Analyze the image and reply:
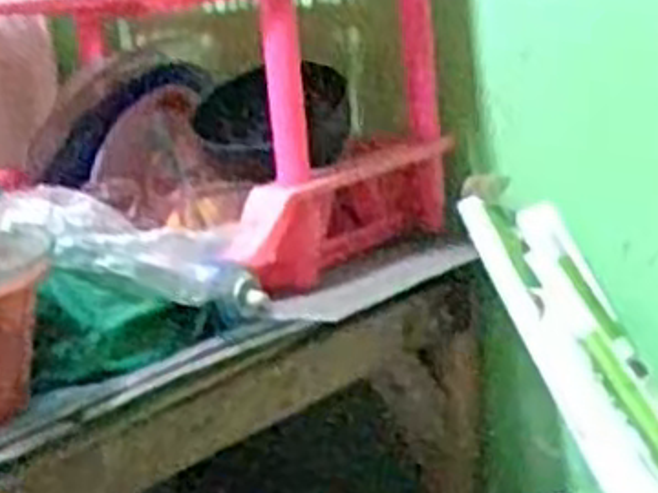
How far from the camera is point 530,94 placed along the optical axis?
1.23m

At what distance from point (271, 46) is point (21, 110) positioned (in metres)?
0.45

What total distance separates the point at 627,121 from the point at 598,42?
7.7cm

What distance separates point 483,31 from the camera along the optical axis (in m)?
1.24

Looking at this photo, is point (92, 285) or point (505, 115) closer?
point (92, 285)

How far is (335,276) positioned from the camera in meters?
1.13

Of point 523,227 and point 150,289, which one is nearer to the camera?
point 150,289

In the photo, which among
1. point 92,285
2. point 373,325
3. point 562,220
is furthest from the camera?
point 562,220

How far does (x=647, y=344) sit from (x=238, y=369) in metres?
0.45

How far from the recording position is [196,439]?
0.97 metres

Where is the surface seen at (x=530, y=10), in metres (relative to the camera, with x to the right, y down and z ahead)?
(0.189, -0.222, 1.202)

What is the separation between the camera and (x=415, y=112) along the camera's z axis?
124.5cm

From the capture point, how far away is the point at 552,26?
3.926 feet

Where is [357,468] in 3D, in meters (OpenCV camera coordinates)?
(0.025, 0.201, 1.179)

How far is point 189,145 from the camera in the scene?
121.5cm

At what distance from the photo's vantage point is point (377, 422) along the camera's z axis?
3.865 feet

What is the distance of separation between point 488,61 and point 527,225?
17.0 centimetres

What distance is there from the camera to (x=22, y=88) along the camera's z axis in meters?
1.38

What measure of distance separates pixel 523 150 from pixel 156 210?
0.36 meters

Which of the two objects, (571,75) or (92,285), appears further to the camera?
(571,75)

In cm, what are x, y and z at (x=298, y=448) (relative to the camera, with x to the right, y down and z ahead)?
(-2.6, 17.1, 110.1)

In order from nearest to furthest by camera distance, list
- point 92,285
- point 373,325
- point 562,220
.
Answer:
point 92,285, point 373,325, point 562,220

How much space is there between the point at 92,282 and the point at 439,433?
467 mm
